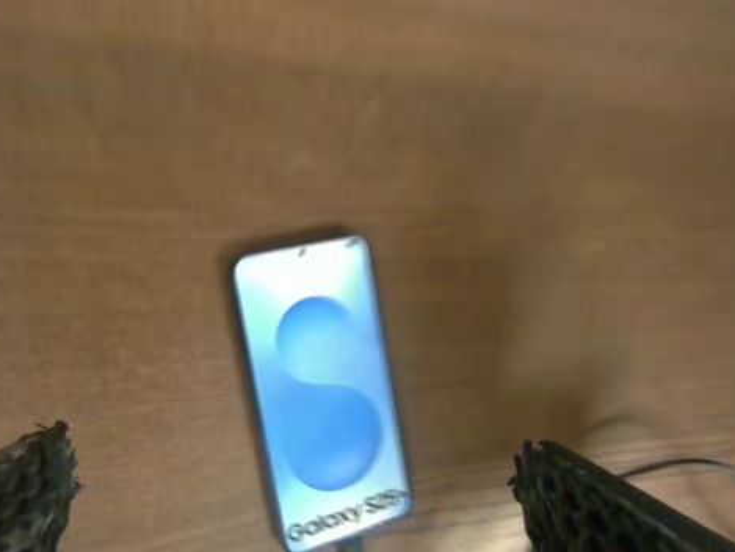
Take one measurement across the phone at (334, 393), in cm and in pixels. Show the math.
True size ≈ 7.4 cm
Edges: (257, 407), (391, 383)
Apparent size = √((391 − 257)² + (407 − 383)²) = 136 px
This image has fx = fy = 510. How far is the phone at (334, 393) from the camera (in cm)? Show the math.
Depth = focal length × true size / apparent size = 510 × 7.4 / 136 = 27.8 cm
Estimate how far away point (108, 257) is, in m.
0.24
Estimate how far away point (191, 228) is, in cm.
25.2
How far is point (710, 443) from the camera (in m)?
0.38
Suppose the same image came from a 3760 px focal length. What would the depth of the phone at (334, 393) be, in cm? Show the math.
Depth = focal length × true size / apparent size = 3760 × 7.4 / 136 = 204.6 cm
